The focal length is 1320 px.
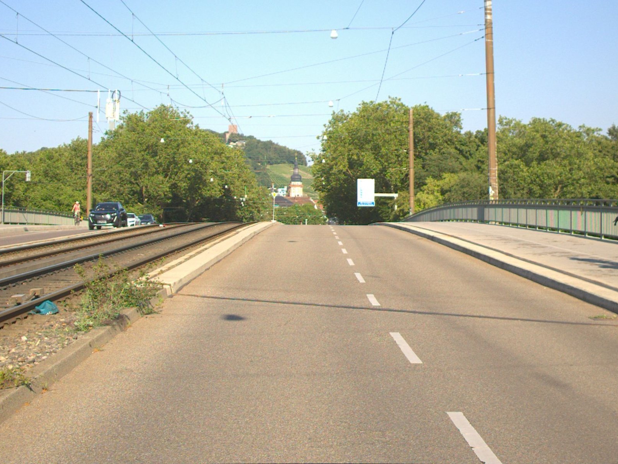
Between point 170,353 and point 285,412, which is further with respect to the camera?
point 170,353

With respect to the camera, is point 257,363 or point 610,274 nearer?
point 257,363

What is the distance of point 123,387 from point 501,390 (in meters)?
3.20

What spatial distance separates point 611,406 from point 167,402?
11.5ft

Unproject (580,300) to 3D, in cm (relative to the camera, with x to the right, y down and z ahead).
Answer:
(426, 107, 2076)

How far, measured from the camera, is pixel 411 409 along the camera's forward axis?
1009 cm

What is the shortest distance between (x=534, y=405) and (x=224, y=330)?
20.4 feet

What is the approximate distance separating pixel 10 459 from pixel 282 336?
745 cm

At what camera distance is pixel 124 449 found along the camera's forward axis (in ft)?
27.4

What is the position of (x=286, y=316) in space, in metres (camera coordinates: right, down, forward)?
(-0.30, 1.14, 17.84)

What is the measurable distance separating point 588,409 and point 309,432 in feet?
8.13

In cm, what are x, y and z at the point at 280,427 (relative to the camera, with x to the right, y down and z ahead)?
(-20, 135, 925)

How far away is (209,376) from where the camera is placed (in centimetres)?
1182

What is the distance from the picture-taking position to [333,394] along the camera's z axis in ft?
35.4

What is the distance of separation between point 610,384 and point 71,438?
17.0 ft

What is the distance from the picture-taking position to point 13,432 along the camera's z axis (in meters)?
8.91

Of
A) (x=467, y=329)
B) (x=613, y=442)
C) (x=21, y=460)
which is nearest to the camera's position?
(x=21, y=460)

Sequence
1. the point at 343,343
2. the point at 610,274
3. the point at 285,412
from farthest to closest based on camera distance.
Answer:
the point at 610,274
the point at 343,343
the point at 285,412

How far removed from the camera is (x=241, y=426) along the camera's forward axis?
30.3ft

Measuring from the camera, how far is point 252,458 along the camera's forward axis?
26.7ft

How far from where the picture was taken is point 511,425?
9.40 meters

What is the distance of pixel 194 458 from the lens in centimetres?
812

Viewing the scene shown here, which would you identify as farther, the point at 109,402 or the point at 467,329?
the point at 467,329
